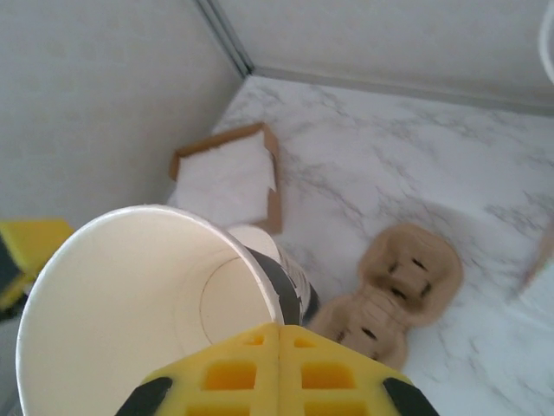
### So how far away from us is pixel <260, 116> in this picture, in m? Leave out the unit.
0.724

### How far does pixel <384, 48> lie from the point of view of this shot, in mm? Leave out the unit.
572

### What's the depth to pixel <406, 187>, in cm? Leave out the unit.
53.0

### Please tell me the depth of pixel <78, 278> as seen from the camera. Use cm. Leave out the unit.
12.0

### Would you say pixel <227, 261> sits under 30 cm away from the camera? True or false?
True.

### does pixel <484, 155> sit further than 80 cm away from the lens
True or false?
False.

